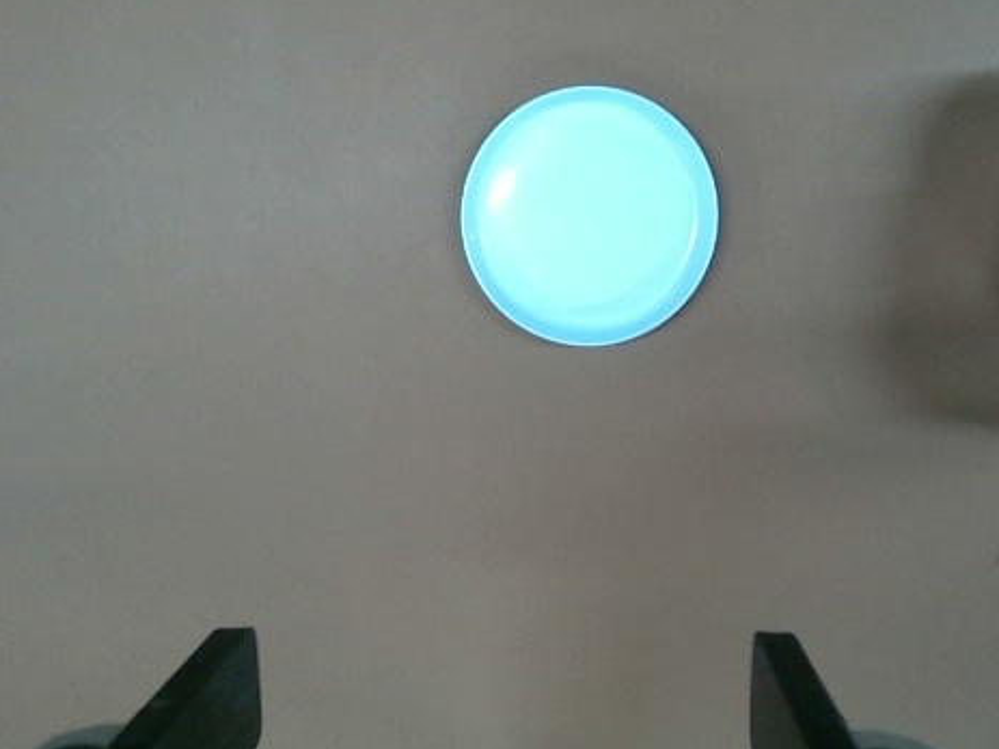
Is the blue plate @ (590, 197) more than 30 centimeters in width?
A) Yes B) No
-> B) No
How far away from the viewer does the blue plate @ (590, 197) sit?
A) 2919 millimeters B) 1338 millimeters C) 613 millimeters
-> C) 613 millimeters
